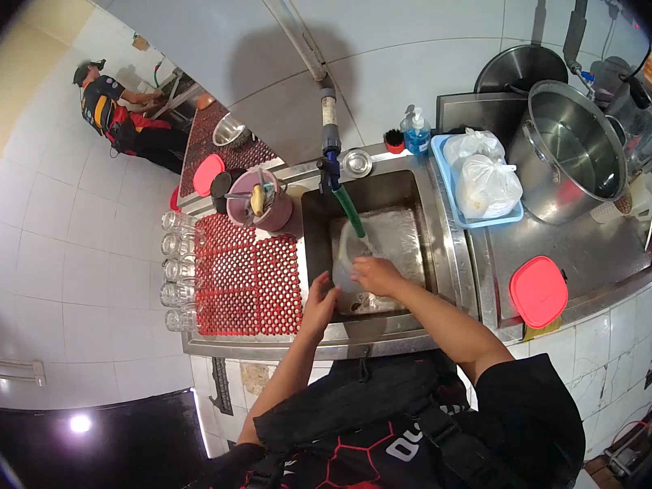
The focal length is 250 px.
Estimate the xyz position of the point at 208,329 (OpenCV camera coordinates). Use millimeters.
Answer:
(-419, 299, 784)

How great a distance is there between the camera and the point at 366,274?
0.571 metres

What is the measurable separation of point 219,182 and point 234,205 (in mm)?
219

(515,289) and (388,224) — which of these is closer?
(515,289)

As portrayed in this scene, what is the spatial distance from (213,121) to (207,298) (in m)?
0.843

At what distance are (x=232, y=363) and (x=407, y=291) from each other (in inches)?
69.25

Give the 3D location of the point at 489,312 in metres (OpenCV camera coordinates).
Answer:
(0.392, 0.160, 0.495)

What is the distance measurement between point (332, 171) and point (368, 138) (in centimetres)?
37.7

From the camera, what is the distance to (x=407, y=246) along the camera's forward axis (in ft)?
2.923

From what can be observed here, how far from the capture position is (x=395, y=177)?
925 millimetres

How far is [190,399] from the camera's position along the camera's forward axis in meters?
1.665

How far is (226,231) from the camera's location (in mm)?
847

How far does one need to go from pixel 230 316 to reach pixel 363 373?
0.621 meters

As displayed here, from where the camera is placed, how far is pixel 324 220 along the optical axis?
0.980 m

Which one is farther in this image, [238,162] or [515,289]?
[238,162]

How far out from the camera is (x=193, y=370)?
1.874 m

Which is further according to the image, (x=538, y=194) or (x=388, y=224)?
(x=388, y=224)

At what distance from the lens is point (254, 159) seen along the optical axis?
867 mm

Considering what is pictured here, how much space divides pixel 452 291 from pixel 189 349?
90.7 cm

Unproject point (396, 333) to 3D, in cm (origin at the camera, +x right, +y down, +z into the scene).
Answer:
(18.0, 22.7, 59.5)

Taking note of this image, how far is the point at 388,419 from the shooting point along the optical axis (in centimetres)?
21.7
